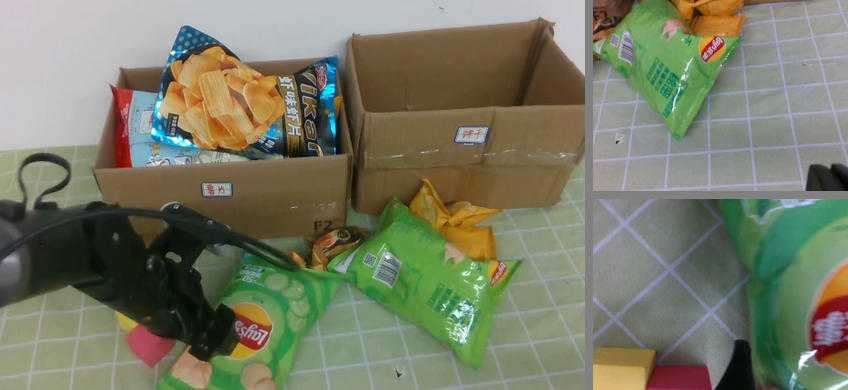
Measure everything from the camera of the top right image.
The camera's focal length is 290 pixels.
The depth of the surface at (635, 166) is thirty-three centimetres.
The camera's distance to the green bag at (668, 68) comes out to thirty-three centimetres.
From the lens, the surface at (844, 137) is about thirty-two centimetres away.
